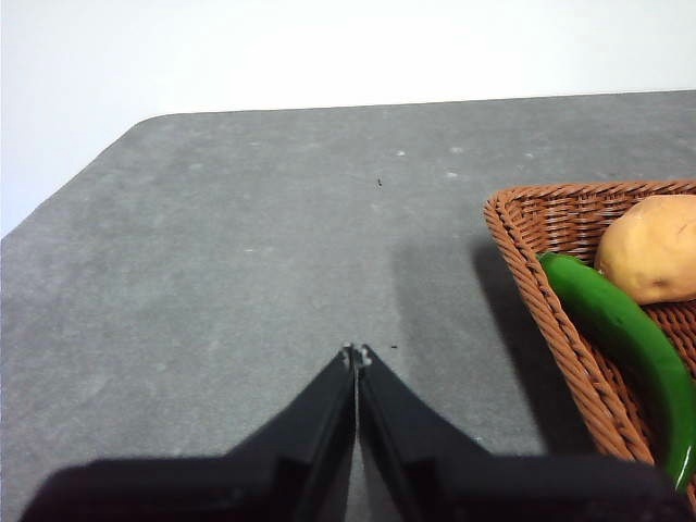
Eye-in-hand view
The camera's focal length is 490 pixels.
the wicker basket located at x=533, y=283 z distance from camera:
9.9 in
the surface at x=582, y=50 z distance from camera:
28.4 in
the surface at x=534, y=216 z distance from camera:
13.5 in
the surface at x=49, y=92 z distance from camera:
28.5 in
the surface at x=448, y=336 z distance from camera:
12.4 in
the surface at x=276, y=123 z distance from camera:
27.5 in
